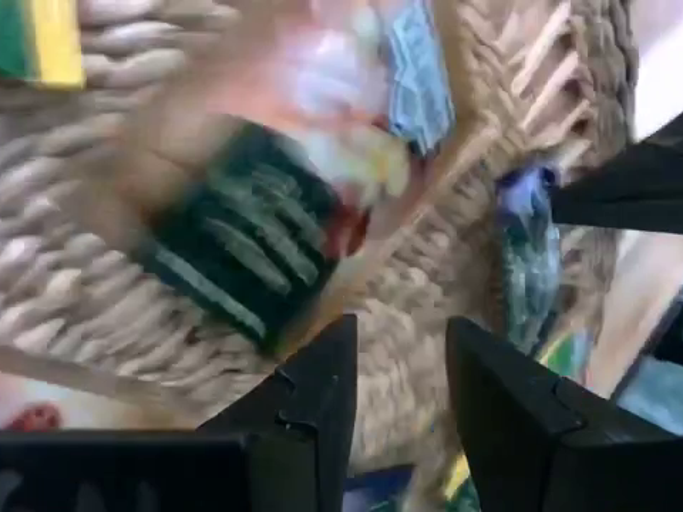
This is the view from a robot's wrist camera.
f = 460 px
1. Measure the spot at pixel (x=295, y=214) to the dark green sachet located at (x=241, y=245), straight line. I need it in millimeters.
13mm
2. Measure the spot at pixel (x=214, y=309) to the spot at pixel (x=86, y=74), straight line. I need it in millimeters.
44mm
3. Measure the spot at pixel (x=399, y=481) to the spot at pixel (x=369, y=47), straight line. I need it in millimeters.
120mm
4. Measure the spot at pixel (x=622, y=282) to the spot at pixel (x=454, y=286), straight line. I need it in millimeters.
141mm
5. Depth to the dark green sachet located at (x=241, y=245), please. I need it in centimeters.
8.8cm
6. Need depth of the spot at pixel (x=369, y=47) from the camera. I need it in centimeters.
9.3cm
